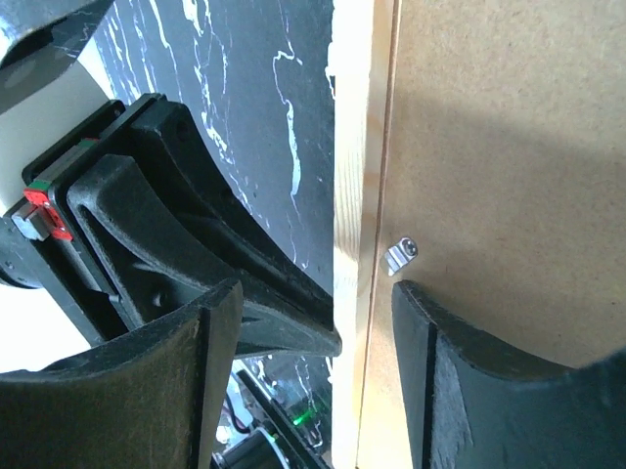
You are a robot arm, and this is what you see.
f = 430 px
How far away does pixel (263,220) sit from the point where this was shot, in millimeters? 259mm
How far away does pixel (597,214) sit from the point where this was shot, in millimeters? 86mm
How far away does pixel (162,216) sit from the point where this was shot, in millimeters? 149mm
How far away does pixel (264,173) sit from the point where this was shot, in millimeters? 231mm
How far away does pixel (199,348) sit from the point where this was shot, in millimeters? 101mm
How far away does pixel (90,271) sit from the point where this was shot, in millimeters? 149mm
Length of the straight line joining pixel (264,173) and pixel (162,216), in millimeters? 90mm
